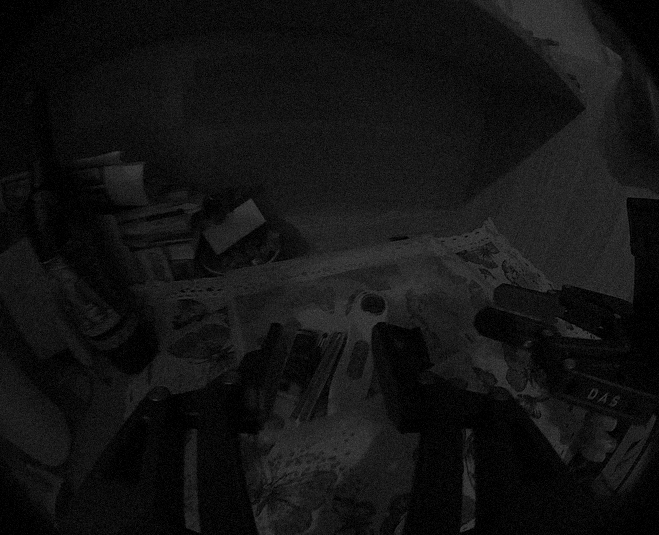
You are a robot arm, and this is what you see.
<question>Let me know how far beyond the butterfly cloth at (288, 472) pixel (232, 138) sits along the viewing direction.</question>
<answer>13.4 centimeters</answer>
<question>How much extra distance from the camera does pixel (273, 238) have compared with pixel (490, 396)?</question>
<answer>25.9 centimeters</answer>
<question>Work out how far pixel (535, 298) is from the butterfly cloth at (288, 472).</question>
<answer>22.6 centimeters</answer>
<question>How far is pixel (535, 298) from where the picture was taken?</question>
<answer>13.4 centimeters</answer>
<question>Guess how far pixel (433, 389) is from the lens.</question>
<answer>7.4 centimeters</answer>
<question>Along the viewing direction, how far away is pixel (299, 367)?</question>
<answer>21.7 centimeters</answer>
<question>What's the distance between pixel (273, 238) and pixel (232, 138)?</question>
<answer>14.6 centimeters</answer>
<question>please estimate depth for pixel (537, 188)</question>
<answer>31.3 centimeters</answer>
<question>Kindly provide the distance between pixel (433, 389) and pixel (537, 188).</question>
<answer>44.0 centimeters</answer>
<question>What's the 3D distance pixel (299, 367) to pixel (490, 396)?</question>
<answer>18.0 centimeters</answer>
